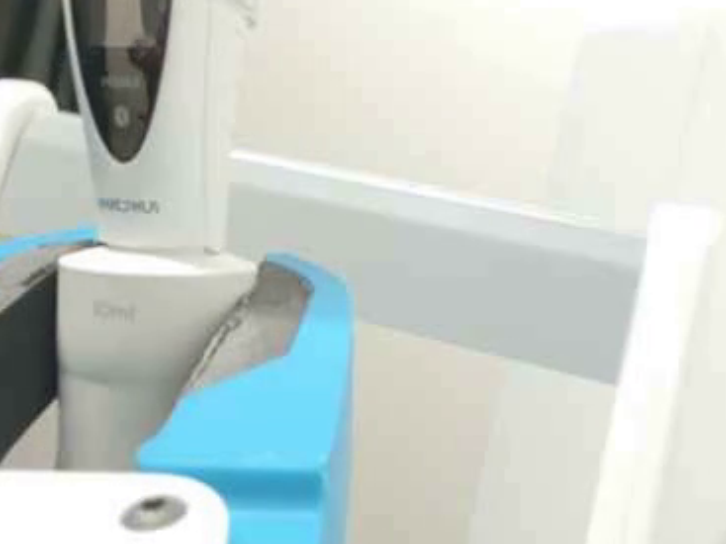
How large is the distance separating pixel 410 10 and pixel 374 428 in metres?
0.518

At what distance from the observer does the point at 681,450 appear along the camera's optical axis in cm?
36.3

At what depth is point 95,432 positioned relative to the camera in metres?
0.128

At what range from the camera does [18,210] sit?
1.166 feet

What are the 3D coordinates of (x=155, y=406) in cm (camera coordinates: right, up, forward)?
(-2.9, -1.9, 12.6)

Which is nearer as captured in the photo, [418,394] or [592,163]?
[592,163]

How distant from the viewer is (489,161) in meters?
1.021

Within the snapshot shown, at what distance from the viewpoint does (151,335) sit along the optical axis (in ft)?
0.400

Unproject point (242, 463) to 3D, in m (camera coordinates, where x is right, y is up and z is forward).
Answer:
(-0.010, -0.017, 0.079)

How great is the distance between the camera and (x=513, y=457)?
1.711ft

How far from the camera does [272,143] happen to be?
3.707 ft

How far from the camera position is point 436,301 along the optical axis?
0.295 metres

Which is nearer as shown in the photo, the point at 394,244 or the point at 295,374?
the point at 295,374

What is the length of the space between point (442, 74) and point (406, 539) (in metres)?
0.566

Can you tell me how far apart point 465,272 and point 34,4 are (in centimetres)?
101.5

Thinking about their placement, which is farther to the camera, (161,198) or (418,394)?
(418,394)

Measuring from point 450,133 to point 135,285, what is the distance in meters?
0.943
